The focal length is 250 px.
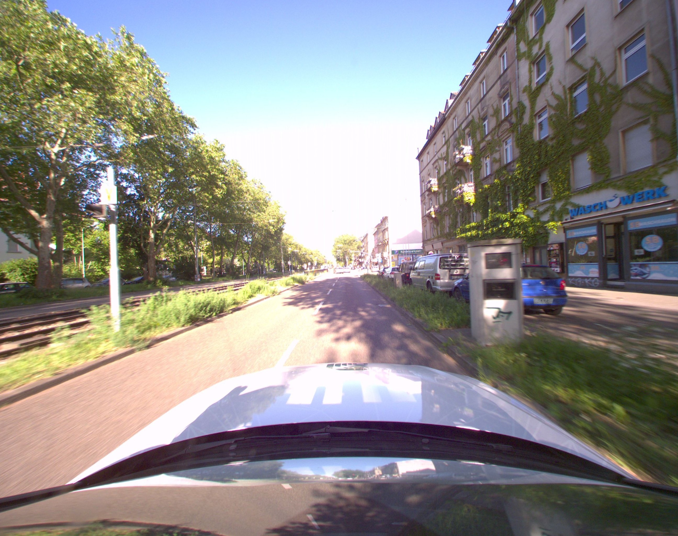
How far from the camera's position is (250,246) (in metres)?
59.8

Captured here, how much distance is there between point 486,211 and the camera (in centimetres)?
2165

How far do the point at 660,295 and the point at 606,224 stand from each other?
4.21m

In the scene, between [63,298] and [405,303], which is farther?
[63,298]

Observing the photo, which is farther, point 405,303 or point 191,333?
point 405,303

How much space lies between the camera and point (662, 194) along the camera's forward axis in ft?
31.8

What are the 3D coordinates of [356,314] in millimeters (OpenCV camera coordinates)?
(405, 1539, 8207)

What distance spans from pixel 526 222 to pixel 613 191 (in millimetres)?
5263

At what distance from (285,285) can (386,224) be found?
2137 inches

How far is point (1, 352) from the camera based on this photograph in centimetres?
499

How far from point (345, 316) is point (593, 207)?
44.6ft

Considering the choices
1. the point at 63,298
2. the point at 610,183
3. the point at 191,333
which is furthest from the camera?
the point at 63,298

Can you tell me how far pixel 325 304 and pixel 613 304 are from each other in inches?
380

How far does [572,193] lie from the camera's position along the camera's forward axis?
44.1ft

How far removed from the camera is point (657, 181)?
9.88m

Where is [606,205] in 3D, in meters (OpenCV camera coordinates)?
(12.18, -2.80, 11.74)

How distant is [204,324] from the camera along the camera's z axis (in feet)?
22.7

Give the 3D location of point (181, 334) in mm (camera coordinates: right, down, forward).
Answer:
(-3777, 1568, 5898)

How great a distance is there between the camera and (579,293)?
429 inches

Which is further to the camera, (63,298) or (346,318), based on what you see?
(63,298)

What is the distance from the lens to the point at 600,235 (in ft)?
40.0

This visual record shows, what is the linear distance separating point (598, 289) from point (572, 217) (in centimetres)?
431

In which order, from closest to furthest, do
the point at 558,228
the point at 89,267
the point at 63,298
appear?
the point at 558,228, the point at 63,298, the point at 89,267
